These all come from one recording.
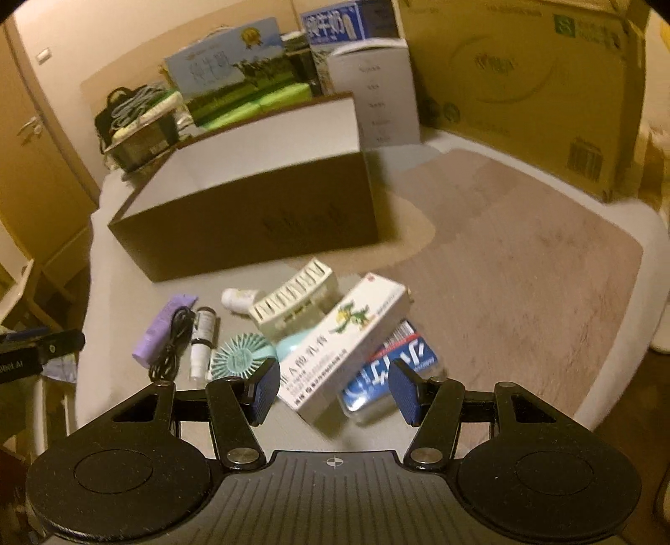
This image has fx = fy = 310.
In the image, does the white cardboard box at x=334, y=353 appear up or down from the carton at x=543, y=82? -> Down
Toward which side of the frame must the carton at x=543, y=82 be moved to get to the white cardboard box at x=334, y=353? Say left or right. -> Left
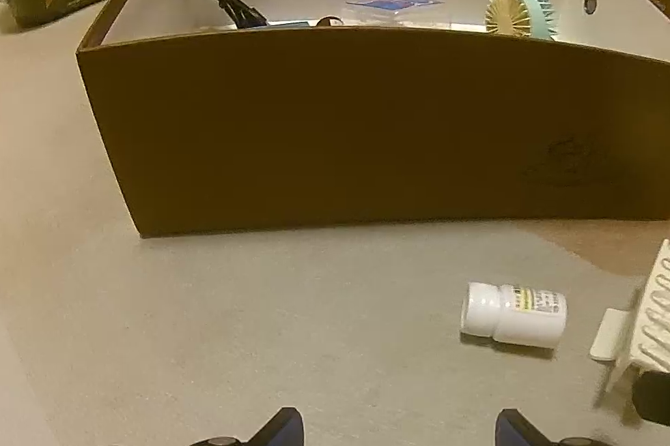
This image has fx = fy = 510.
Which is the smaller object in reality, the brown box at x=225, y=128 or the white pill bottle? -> The white pill bottle
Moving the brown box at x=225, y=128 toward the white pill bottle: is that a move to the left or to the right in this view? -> Right
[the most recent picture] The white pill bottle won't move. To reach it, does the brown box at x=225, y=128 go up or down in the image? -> Down
